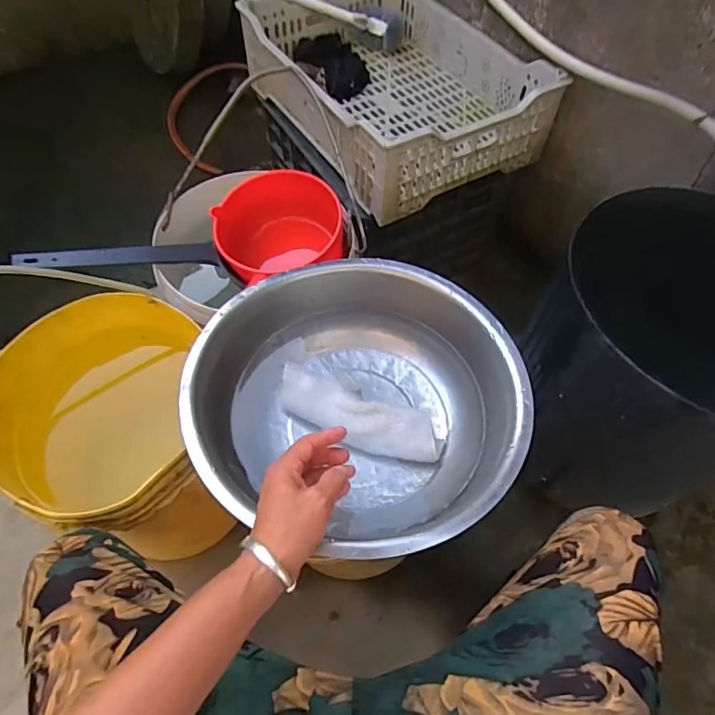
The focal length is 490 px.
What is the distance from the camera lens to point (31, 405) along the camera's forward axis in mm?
663

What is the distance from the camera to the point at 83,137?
203.1 cm

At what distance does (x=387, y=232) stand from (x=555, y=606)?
775 millimetres

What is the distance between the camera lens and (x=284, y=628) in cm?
80.5

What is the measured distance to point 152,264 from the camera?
0.752 m

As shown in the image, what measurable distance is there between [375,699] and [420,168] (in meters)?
0.743

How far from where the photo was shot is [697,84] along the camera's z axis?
2.384ft

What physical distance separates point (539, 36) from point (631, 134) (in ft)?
0.851

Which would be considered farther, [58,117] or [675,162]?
[58,117]

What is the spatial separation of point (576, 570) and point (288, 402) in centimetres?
35.3

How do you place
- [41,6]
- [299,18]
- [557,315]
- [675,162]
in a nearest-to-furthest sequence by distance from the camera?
[557,315]
[675,162]
[299,18]
[41,6]

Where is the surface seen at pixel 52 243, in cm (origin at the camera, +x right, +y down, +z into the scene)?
(-89.8, -33.5, 145.1)

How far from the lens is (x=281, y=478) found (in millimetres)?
389

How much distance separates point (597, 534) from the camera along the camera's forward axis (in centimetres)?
46.6

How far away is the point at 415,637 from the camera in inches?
31.77

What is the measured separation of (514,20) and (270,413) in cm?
86.6

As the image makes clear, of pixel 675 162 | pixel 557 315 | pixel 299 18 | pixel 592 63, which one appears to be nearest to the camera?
pixel 557 315

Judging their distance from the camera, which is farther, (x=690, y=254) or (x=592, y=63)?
(x=592, y=63)

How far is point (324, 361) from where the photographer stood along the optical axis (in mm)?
653

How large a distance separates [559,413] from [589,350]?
16.0 cm

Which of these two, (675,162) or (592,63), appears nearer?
(675,162)

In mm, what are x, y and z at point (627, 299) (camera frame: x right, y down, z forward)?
(408, -88, 744)

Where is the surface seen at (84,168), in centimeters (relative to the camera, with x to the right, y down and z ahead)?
(-104.5, -72.2, 188.4)
